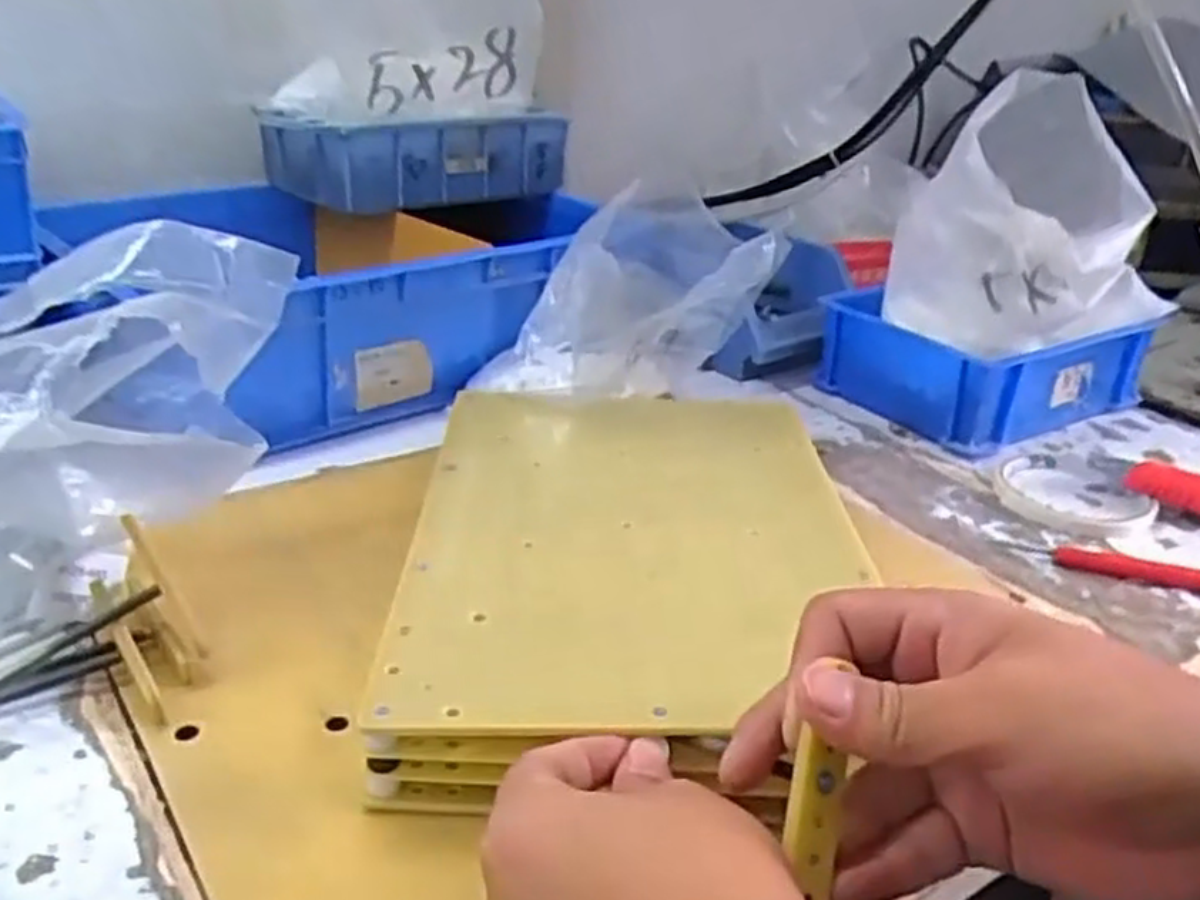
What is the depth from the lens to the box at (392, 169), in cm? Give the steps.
Edge pixels: (264, 161), (564, 163)
Physical span across the view ≈ 21.6 cm
Span in pixels = sqrt((564 - 264)^2 + (163 - 161)^2) = 300 px
Focal length ≈ 1040 px
Distance = focal length * physical span / span in pixels = 1040 * 21.6 / 300 = 74.9 cm
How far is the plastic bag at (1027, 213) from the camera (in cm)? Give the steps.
Edge pixels: (1025, 68), (1025, 354)
Physical span across the view ≈ 18.2 cm
Span in pixels = 354 - 68 = 286 px
Distance = focal length * physical span / span in pixels = 1040 * 18.2 / 286 = 66.2 cm
